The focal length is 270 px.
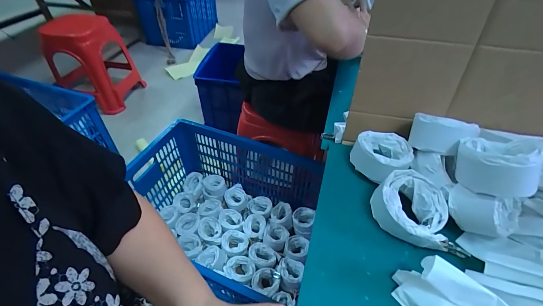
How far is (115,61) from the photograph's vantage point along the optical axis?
2.16 m

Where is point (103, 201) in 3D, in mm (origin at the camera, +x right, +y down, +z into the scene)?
(-170, 49, 273)

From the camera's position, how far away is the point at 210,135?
106.0 centimetres

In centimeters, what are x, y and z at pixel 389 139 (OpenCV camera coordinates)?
(21.1, -2.4, 48.3)

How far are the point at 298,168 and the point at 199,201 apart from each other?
496 mm

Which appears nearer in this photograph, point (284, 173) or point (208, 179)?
point (284, 173)

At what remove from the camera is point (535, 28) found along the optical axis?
1.422ft

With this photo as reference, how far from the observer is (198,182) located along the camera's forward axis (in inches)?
49.19

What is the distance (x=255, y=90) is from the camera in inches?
36.42

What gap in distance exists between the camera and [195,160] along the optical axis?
123.1 centimetres

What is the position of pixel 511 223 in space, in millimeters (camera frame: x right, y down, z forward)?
(350, 102, 393)

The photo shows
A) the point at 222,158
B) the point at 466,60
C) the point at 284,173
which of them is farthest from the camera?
the point at 222,158

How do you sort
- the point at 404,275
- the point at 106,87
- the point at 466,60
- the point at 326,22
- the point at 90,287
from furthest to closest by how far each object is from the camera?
the point at 106,87 → the point at 326,22 → the point at 466,60 → the point at 404,275 → the point at 90,287

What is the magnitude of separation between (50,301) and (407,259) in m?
0.39

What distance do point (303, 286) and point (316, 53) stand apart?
0.62m

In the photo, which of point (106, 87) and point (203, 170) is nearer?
point (203, 170)

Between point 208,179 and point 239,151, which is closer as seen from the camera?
point 239,151

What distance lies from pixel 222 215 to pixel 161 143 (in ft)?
1.25

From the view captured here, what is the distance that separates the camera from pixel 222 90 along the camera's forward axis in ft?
4.79

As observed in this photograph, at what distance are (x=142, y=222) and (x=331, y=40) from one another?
2.059ft

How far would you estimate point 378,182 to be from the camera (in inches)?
17.60

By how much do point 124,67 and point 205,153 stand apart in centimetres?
151.6

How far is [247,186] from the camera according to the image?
1.23 m
